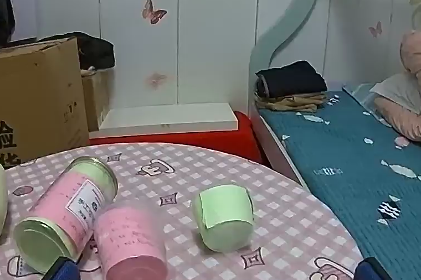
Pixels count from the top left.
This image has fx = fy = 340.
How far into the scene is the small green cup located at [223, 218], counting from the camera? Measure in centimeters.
31.2 cm

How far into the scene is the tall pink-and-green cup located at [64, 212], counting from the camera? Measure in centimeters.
29.5 cm

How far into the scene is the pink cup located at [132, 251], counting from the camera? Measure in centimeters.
26.3 cm

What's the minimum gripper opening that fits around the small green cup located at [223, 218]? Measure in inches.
2.2 in

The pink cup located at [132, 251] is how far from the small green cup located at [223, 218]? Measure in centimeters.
9.1 cm

